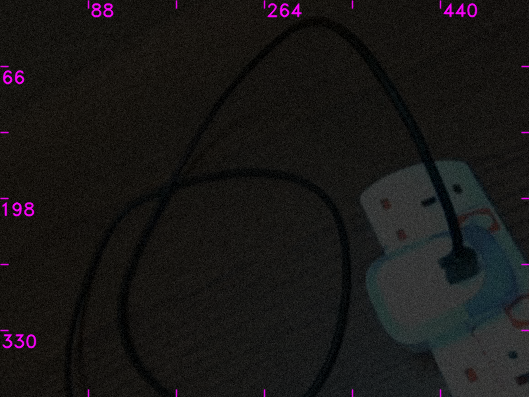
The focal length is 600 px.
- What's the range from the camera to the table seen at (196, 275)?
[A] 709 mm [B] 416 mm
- [B]
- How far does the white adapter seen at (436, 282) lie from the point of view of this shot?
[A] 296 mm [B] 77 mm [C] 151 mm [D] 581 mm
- [A]
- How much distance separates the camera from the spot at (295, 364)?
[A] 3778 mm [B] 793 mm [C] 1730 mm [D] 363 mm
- [D]
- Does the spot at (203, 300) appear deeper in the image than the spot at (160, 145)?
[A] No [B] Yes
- [A]
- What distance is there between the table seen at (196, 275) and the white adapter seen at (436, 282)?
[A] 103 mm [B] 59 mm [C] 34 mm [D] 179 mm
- [D]
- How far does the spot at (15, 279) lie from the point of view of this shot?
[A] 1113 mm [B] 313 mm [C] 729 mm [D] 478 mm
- [D]
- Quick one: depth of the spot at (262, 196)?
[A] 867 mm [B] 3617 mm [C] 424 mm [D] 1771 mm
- [C]
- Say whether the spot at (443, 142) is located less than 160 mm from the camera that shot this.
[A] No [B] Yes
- [A]
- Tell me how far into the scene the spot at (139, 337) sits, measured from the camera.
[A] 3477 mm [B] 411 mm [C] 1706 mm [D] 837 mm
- [B]
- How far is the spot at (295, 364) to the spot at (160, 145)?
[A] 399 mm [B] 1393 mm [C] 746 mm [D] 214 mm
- [D]
